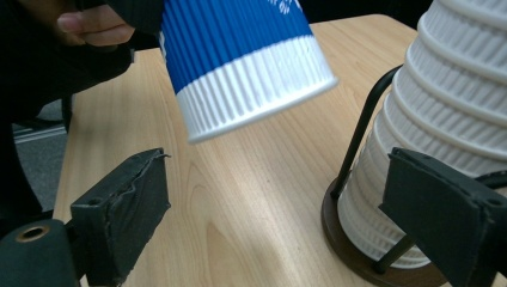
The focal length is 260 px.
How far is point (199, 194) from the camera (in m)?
0.24
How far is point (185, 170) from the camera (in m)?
0.26
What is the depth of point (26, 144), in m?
1.18
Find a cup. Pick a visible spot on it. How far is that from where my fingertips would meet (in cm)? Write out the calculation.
Where the fingertips would meet: pixel (273, 158), depth ≈ 11.2 cm
Cup: pixel (246, 63), depth ≈ 9.5 cm
Ahead = object depth - fingertip depth = 9.5 - 11.2 = -1.7 cm
Right of the fingertips ≈ -1.1 cm
Down from the fingertips ≈ -3.6 cm
Straight-line distance = √(ahead² + right² + down²) = √((-1.7)² + (-1.1)² + (-3.6)²) = 4.1 cm
